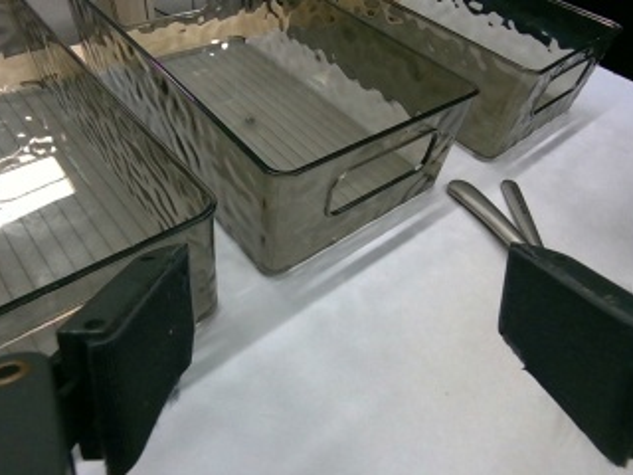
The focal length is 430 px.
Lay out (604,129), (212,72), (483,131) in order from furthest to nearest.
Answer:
(604,129)
(212,72)
(483,131)

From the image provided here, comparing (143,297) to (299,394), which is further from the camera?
(299,394)

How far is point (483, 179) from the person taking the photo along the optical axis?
1.060 ft

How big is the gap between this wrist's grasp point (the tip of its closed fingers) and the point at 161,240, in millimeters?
73

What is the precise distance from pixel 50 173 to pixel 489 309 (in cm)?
27.9

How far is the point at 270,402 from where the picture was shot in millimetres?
193

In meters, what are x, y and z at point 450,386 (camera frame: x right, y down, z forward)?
(0.065, 0.073, 0.209)

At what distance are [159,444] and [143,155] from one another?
0.433 feet

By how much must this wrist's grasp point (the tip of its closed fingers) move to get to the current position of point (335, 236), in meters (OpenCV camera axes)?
(0.001, -0.007, 0.140)

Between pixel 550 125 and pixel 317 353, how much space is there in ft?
1.04

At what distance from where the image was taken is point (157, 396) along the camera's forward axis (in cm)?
8.0

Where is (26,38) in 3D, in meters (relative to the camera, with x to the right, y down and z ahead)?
(-0.204, -0.140, 0.296)

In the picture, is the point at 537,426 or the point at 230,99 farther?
the point at 230,99

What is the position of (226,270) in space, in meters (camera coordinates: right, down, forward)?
(-0.050, 0.018, 0.238)

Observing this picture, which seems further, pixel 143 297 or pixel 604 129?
pixel 604 129

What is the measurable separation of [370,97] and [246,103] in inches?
3.94

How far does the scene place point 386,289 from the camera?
0.24 meters

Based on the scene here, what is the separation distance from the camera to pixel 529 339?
0.282 feet

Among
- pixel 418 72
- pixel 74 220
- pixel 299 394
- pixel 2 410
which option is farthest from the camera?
pixel 418 72

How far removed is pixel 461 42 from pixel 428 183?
106mm

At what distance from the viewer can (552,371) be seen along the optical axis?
0.08 m

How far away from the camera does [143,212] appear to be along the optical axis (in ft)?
0.83

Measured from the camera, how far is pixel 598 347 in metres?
0.07

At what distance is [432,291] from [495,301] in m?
0.04

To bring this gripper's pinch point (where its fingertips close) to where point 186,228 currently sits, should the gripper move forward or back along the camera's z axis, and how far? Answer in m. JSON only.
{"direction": "forward", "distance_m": 0.045}

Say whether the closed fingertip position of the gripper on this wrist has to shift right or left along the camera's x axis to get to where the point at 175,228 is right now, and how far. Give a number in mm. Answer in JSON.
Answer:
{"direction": "left", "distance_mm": 61}

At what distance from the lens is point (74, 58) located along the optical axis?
22.4 cm
